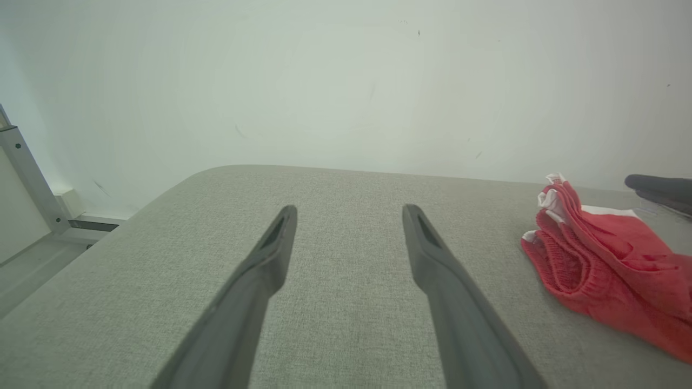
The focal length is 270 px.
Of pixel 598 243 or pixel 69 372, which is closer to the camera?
pixel 69 372

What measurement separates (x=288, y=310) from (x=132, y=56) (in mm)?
732

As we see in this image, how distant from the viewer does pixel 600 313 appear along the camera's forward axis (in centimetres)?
21.9

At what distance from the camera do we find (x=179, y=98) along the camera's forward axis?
0.633m

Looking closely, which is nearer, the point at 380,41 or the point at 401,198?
the point at 401,198

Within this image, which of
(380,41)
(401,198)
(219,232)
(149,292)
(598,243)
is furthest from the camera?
(380,41)

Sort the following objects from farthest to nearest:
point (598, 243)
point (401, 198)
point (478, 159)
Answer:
point (478, 159)
point (401, 198)
point (598, 243)

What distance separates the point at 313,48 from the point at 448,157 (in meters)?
0.408

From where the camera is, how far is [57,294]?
0.247 meters

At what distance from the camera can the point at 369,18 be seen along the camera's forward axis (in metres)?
0.537

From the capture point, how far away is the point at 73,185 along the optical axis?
2.501 ft

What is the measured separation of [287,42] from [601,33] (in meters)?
0.665

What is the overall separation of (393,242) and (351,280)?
0.073 m

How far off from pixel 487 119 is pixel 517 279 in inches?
18.58

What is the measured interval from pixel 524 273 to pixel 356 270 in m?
0.177

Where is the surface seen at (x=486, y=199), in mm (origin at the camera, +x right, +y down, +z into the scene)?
(220, -9, 410)

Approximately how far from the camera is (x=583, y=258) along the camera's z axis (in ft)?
0.741

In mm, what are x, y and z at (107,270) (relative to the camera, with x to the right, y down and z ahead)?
(-256, 70, 272)

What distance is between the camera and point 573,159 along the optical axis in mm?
639

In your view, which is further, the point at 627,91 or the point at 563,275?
the point at 627,91

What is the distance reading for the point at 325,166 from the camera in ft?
2.261

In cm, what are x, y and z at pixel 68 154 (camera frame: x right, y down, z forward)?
(-80.0, -14.6, 71.9)

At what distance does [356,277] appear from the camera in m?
0.263
